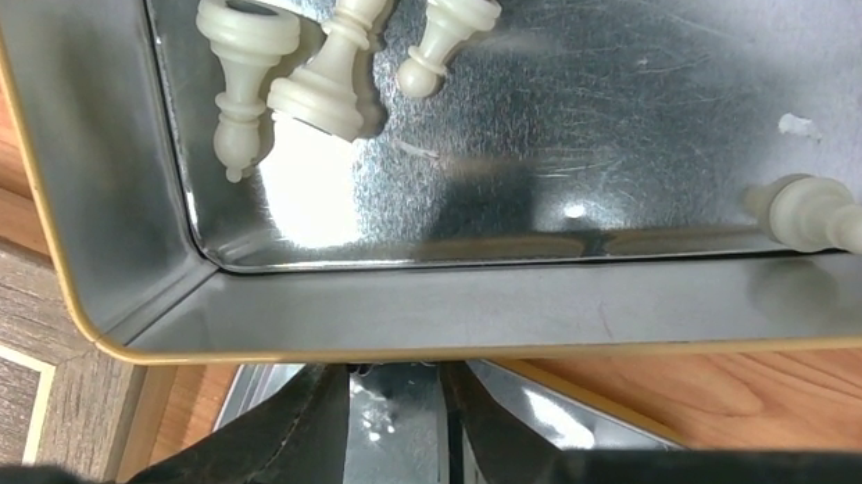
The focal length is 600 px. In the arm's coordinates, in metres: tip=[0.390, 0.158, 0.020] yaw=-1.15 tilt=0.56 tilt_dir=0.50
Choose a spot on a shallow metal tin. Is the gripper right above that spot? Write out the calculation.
Shallow metal tin: pixel (583, 154)
Spot straight below the gripper: (394, 352)
Gap right in the image ≈ 0.045 m
Gap up in the image ≈ 0.050 m
Image right, in the arm's axes = (cos(yaw), sin(yaw)) = (cos(-1.15), sin(-1.15)) = (0.408, -0.913)
Image up, in the arm's axes = (-sin(yaw), cos(yaw)) = (0.913, 0.408)
Move = gap right × image right + gap up × image up = 0.045 × (0.408, -0.913) + 0.050 × (0.913, 0.408) = (0.064, -0.021) m
Goal = tip + move = (0.390, 0.158) + (0.064, -0.021) = (0.454, 0.137) m
Length of the move = √(0.064² + (-0.021)²) = 0.067 m
Lined up (within 0.02 m)? 0.067 ≥ 0.02, so no
